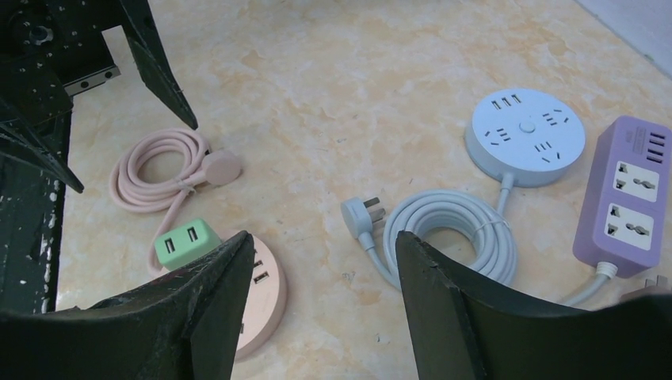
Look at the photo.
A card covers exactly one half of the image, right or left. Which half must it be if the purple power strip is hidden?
right
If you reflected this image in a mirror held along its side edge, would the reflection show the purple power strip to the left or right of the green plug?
left
